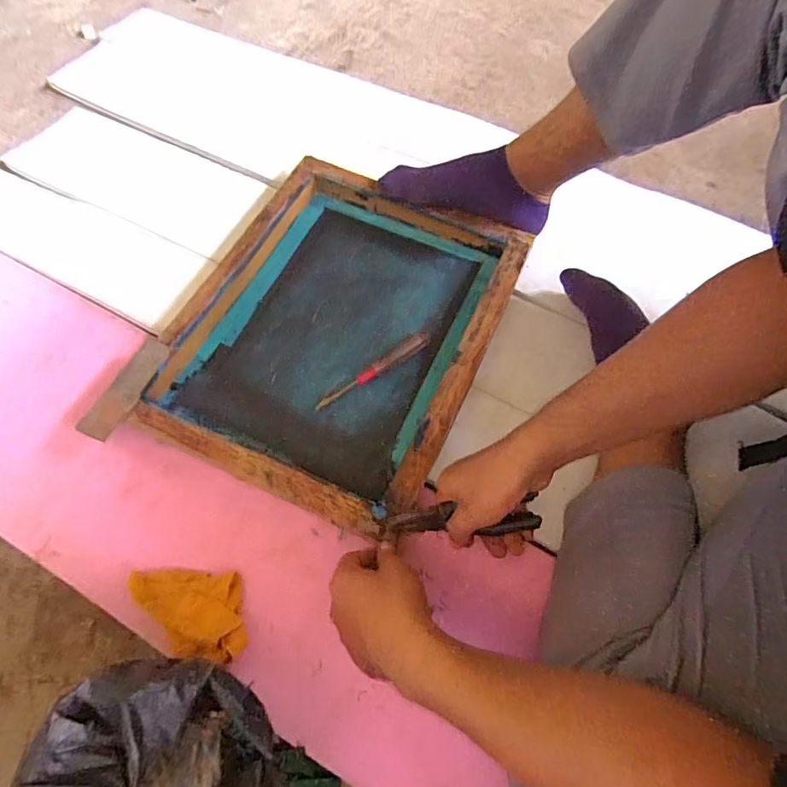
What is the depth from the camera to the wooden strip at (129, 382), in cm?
55.4
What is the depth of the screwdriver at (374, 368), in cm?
61.4
